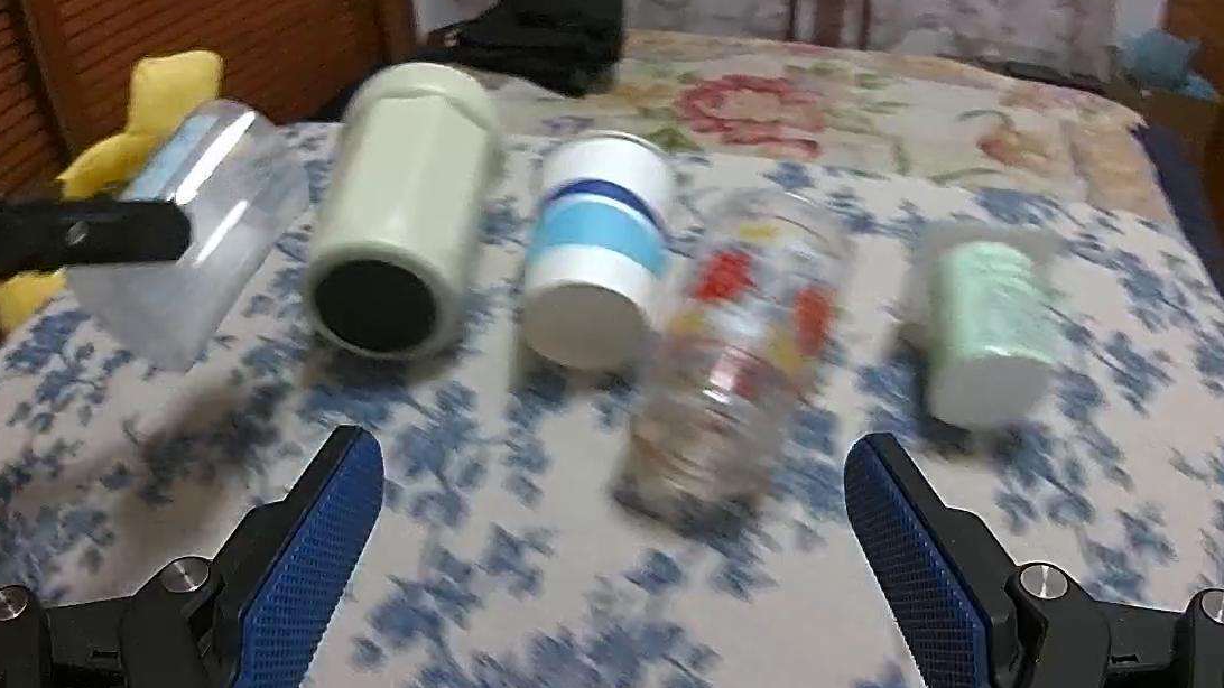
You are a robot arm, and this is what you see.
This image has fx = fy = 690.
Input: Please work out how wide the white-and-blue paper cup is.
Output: 54 millimeters
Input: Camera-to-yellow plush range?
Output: 627 millimeters
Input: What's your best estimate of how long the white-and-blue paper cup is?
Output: 103 millimeters
